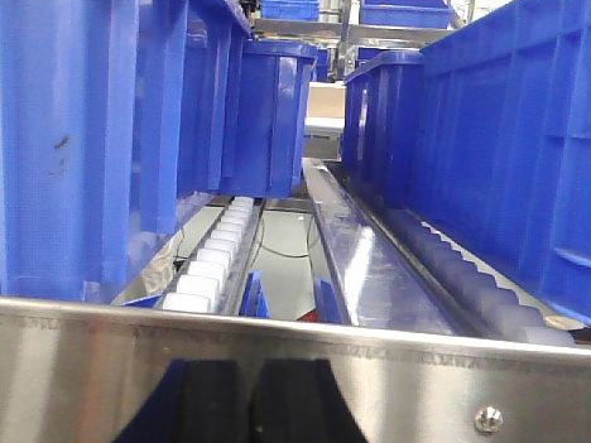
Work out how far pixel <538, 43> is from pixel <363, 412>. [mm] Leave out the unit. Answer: 241
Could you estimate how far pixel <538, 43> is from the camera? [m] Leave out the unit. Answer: 0.362
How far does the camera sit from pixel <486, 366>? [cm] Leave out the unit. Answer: 22.4
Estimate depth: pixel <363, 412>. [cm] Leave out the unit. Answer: 22.7
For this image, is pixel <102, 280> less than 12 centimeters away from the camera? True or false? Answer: false
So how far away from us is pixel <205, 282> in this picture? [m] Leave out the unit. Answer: 0.352
